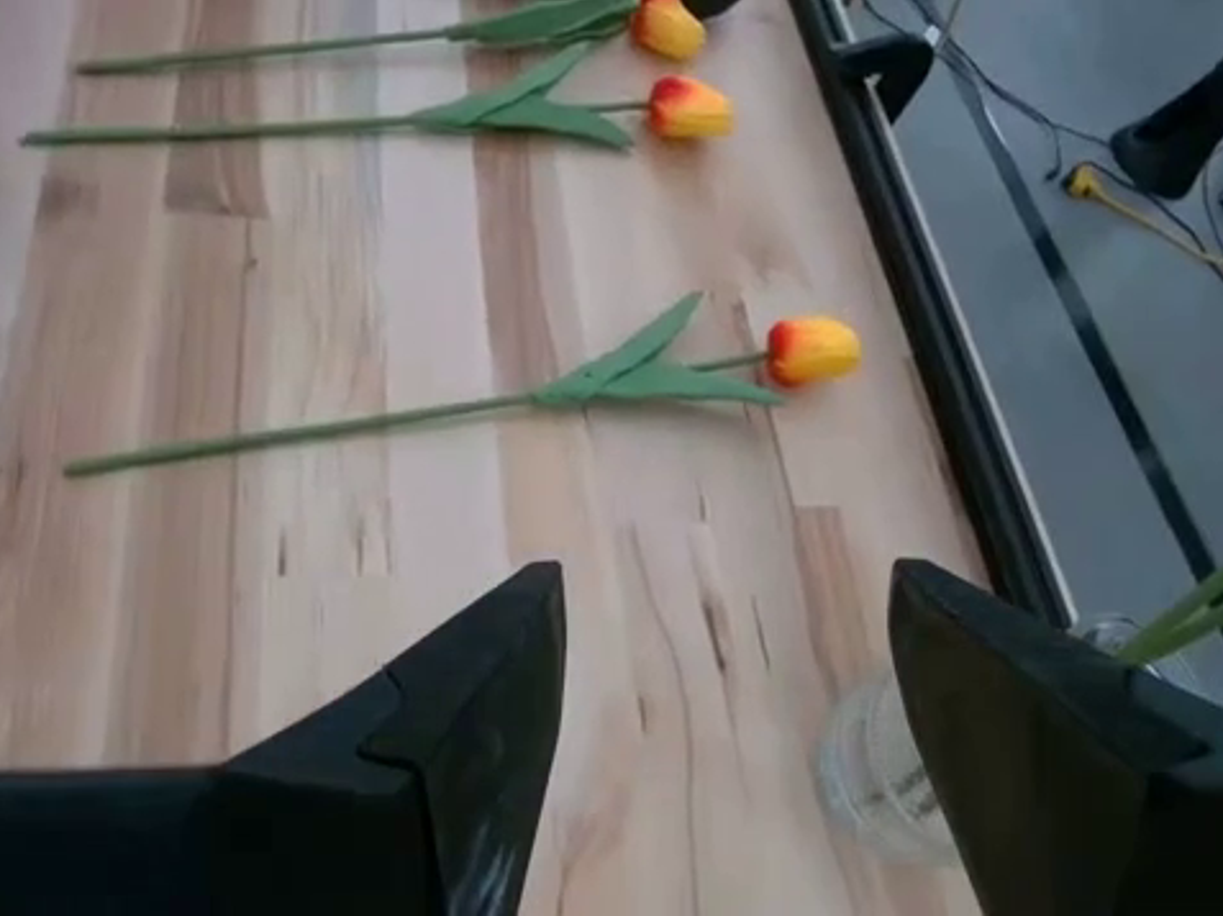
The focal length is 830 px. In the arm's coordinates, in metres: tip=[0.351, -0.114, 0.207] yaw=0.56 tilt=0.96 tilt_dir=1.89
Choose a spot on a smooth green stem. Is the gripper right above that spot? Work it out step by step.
Smooth green stem: pixel (175, 452)
Going straight down, the gripper lands at: (482, 830)
Error right in the picture ≈ -0.125 m
Error up in the picture ≈ 0.119 m
Picture right, in the arm's axes = (cos(yaw), sin(yaw)) = (cos(0.56), sin(0.56)) = (0.847, 0.531)
Picture up, in the arm's axes = (-sin(yaw), cos(yaw)) = (-0.531, 0.847)
Move = error right * picture right + error up * picture up = -0.125 * (0.847, 0.531) + 0.119 * (-0.531, 0.847) = (-0.169, 0.034) m
Target = tip + move = (0.351, -0.114) + (-0.169, 0.034) = (0.182, -0.080) m
Distance to move = sqrt((-0.169)^2 + 0.034^2) = 0.172 m
Lined up (within 0.02 m)? 0.172 >= 0.02, so no
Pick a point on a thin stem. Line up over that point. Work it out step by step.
Thin stem: pixel (193, 57)
Going straight down, the gripper lands at: (482, 830)
Error right in the picture ≈ -0.173 m
Error up in the picture ≈ 0.320 m
Picture right, in the arm's axes = (cos(yaw), sin(yaw)) = (cos(0.56), sin(0.56)) = (0.847, 0.531)
Picture up, in the arm's axes = (-sin(yaw), cos(yaw)) = (-0.531, 0.847)
Move = error right * picture right + error up * picture up = -0.173 * (0.847, 0.531) + 0.320 * (-0.531, 0.847) = (-0.316, 0.179) m
Target = tip + move = (0.351, -0.114) + (-0.316, 0.179) = (0.035, 0.065) m
Distance to move = sqrt((-0.316)^2 + 0.179^2) = 0.363 m
Lined up to begin with (within 0.02 m)? 0.363 >= 0.02, so no
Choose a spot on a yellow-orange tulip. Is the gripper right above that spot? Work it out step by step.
Yellow-orange tulip: pixel (814, 350)
Going straight down, the gripper lands at: (482, 830)
Error right in the picture ≈ 0.125 m
Error up in the picture ≈ 0.206 m
Picture right, in the arm's axes = (cos(yaw), sin(yaw)) = (cos(0.56), sin(0.56)) = (0.847, 0.531)
Picture up, in the arm's axes = (-sin(yaw), cos(yaw)) = (-0.531, 0.847)
Move = error right * picture right + error up * picture up = 0.125 * (0.847, 0.531) + 0.206 * (-0.531, 0.847) = (-0.004, 0.241) m
Target = tip + move = (0.351, -0.114) + (-0.004, 0.241) = (0.347, 0.127) m
Distance to move = sqrt((-0.004)^2 + 0.241^2) = 0.241 m
Lined up (within 0.02 m)? 0.241 >= 0.02, so no
